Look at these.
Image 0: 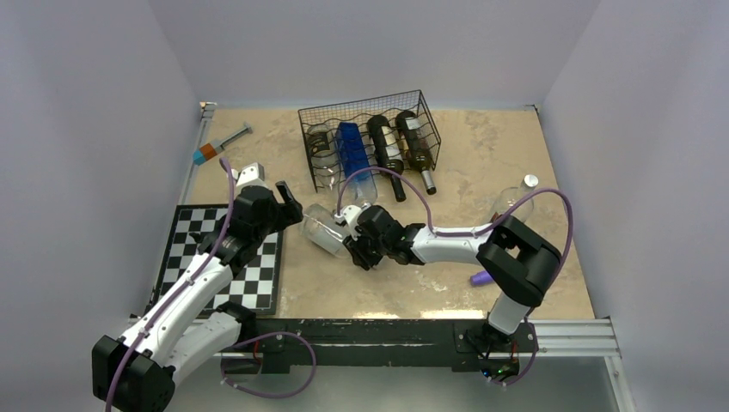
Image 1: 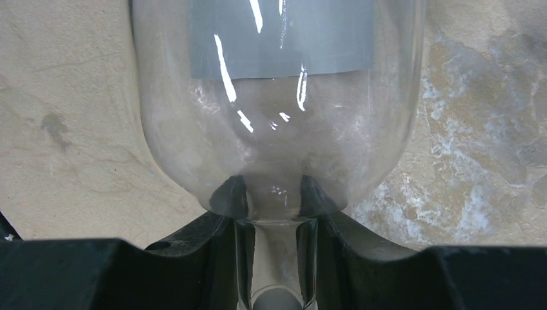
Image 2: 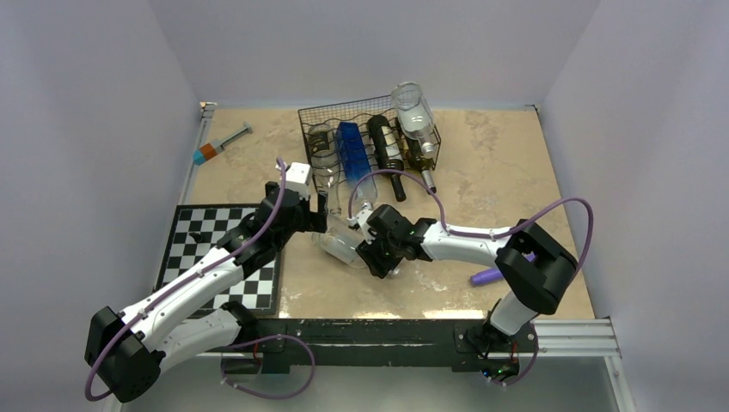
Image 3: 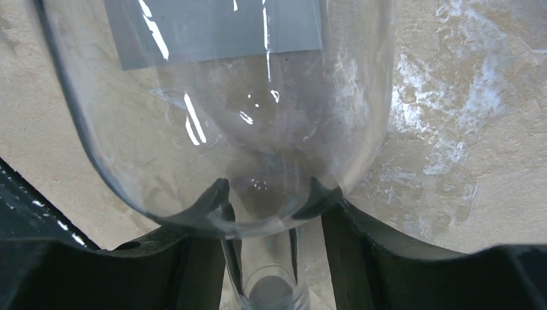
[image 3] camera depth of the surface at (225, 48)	0.127 m
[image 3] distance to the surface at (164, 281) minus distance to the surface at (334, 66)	-0.065 m
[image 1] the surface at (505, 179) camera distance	0.140 m
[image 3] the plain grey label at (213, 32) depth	0.125 m
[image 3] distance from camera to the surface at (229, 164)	0.149 m
